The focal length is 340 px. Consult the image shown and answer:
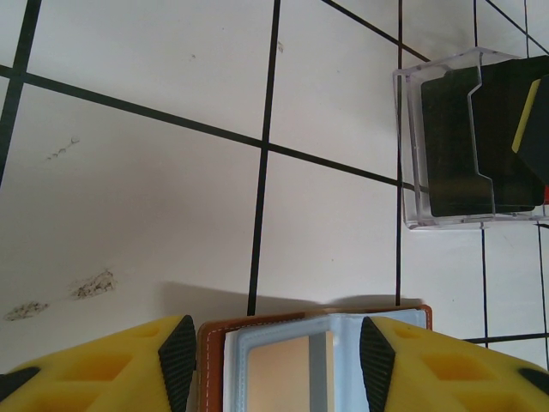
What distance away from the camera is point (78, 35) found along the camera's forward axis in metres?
0.128

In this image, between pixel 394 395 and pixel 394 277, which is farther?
pixel 394 277

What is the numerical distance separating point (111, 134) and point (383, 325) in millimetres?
117

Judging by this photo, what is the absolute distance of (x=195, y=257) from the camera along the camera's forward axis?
0.142m

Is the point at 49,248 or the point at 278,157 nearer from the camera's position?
the point at 49,248

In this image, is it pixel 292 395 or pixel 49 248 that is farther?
pixel 292 395

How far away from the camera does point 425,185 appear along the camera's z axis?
22.0 cm

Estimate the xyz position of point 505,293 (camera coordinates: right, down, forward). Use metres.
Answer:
(0.188, 0.069, 0.272)

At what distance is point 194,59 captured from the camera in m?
0.152

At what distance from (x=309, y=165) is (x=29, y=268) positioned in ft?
0.422

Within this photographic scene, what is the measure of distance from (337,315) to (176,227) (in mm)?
91

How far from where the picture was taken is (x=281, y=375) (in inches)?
5.87

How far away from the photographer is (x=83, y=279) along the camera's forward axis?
0.120m

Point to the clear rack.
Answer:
(467,142)

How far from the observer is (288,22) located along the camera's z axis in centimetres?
18.4

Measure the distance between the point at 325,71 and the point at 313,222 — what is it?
88 mm

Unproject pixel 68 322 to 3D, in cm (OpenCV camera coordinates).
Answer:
(-7.1, 4.0, 11.7)

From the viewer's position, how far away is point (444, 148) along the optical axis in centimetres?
20.7
